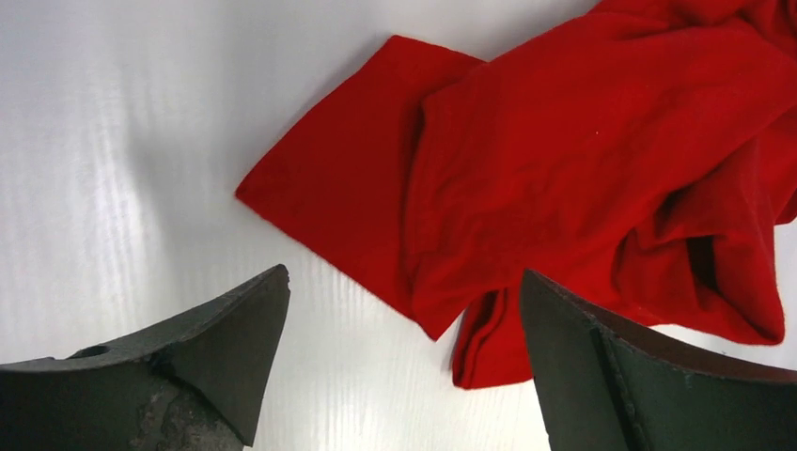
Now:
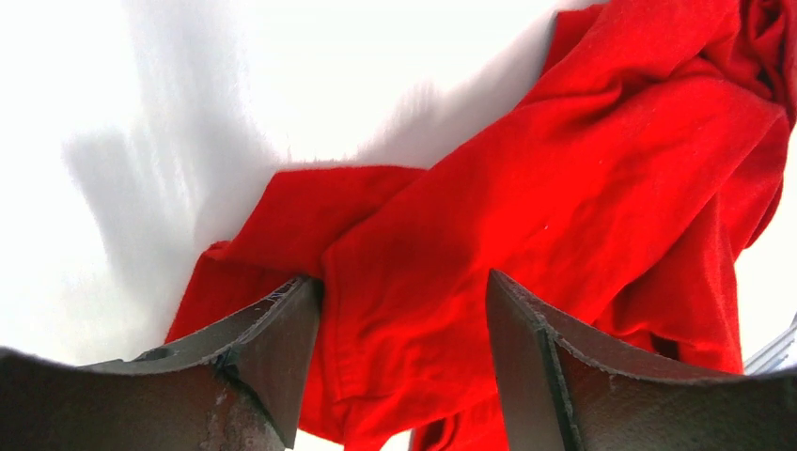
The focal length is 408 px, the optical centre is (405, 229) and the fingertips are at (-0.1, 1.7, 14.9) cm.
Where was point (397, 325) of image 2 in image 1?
[466, 194]
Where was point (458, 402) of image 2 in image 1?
[511, 273]
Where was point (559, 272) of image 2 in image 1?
[607, 172]
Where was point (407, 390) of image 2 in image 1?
[469, 256]
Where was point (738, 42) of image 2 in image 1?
[777, 13]
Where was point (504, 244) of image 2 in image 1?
[557, 142]
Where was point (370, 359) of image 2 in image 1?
[442, 220]
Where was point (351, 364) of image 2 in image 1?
[427, 219]
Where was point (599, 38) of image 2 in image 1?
out of view
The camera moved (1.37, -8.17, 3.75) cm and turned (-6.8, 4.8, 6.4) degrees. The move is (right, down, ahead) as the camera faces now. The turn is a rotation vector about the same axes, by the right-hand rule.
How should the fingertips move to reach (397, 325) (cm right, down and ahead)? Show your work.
Same point in image 1: (466, 194)
Lens distortion: small
With the camera's turn undone = (466, 194) rotated by (6.8, -4.8, -6.4) degrees = (425, 140)
Disparity in y = 140 − 325 = -185 px
Pixels from centre = 140 − 229 = -89 px
Depth = (focal length × move down − pixels from centre × move ahead) / disparity = (408 × (-8.17) − (-89) × 3.75) / (-185) = (-3333.36 − (-333.75)) / (-185) = -2999.61 / (-185) = 16.2 cm
Right of the camera = (x − centre x) × depth / focal length = (397 − 405) × 16.2 / 408 = -0.3 cm
Down from the camera = (y − centre y) × depth / focal length = (325 − 229) × 16.2 / 408 = 3.8 cm
Offset = (right, down, depth) − fingertips = (-0.3, 3.8, 16.2) − (-0.1, 1.7, 14.9) = (-0.2, 2.1, 1.3) cm
If I closed now, would that point be between the fingertips? no
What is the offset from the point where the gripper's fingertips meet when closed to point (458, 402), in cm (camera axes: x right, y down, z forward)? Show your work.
Same point in image 1: (511, 273)
Lens distortion: small
With the camera's turn undone = (511, 273) rotated by (6.8, -4.8, -6.4) degrees = (476, 214)
Disparity in y = 214 − 402 = -188 px
Pixels from centre = 214 − 229 = -15 px
Depth = (focal length × move down − pixels from centre × move ahead) / disparity = (408 × (-8.17) − (-15) × 3.75) / (-188) = (-3333.36 − (-56.25)) / (-188) = -3277.11 / (-188) = 17.4 cm
Right of the camera = (x − centre x) × depth / focal length = (458 − 405) × 17.4 / 408 = 2.3 cm
Down from the camera = (y − centre y) × depth / focal length = (402 − 229) × 17.4 / 408 = 7.4 cm
Offset = (right, down, depth) − fingertips = (2.3, 7.4, 17.4) − (-0.1, 1.7, 14.9) = (2.4, 5.7, 2.5) cm
If I closed now, would that point be between the fingertips? no
